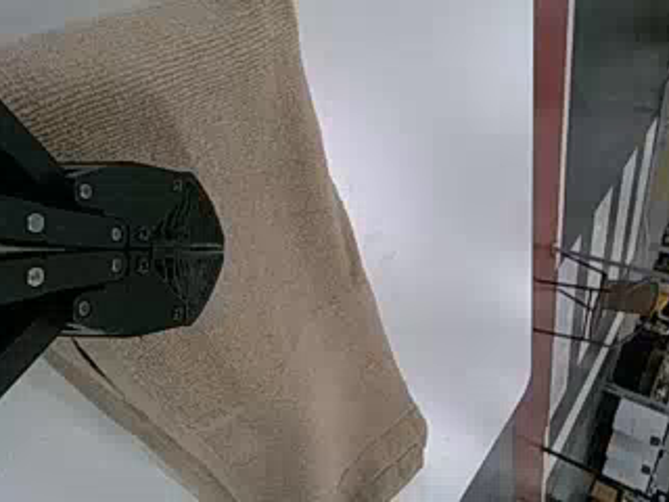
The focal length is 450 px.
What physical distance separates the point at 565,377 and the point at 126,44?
5.54 m

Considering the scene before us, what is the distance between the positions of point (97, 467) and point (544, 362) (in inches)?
175.07

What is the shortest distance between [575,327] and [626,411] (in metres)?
4.12

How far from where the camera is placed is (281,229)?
10.30 inches

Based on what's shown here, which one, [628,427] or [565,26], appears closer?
[565,26]

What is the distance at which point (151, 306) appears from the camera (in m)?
0.16

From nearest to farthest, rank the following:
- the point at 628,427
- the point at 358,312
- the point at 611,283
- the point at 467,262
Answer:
the point at 358,312 < the point at 467,262 < the point at 611,283 < the point at 628,427

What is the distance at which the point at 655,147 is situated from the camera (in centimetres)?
543.1

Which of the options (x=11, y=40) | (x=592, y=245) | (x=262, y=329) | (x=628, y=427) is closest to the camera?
(x=11, y=40)

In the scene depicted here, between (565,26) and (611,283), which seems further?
(611,283)

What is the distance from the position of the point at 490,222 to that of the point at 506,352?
0.26 meters

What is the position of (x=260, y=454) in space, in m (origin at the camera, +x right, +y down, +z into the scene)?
(-0.046, 0.128, 0.289)

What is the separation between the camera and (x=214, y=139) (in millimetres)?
218

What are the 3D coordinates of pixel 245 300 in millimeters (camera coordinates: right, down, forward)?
(-48, 27, 256)

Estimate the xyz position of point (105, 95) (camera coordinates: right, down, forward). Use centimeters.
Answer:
(-8.8, -6.0, 18.2)

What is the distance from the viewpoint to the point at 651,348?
7562mm

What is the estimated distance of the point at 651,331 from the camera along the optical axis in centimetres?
766.7

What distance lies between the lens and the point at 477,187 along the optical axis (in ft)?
1.50

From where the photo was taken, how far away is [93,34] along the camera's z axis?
0.18 metres

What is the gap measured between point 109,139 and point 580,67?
3469mm

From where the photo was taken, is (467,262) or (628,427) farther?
(628,427)

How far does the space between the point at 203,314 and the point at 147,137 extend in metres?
0.09

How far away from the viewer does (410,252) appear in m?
0.40
